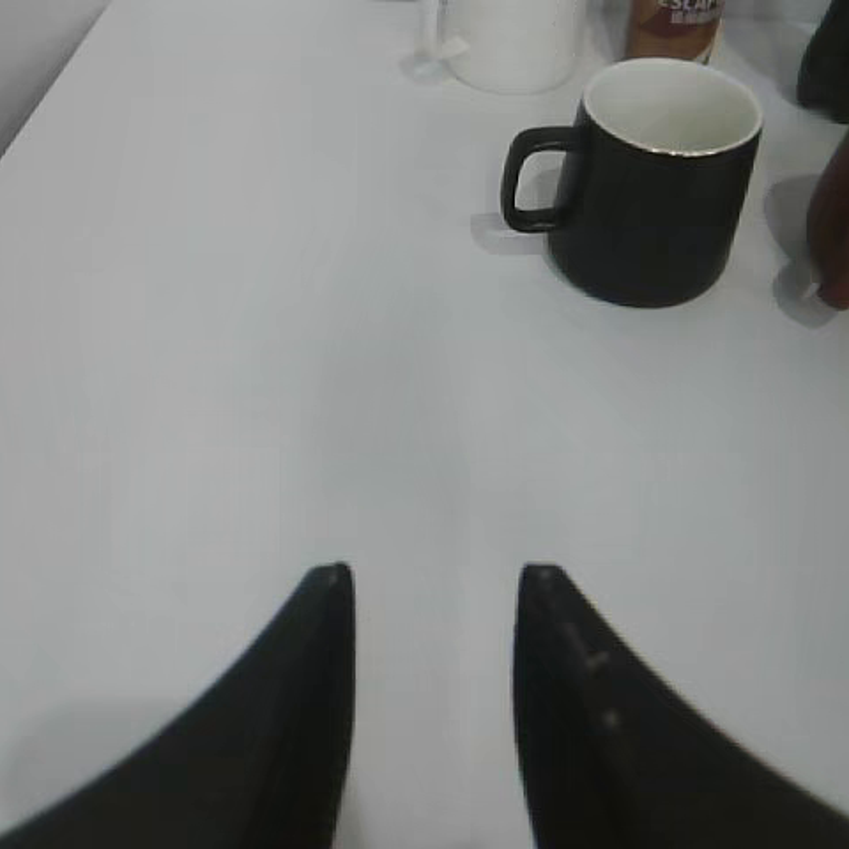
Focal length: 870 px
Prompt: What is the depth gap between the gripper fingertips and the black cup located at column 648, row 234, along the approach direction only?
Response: 29.6 centimeters

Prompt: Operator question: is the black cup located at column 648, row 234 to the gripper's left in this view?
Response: Nope

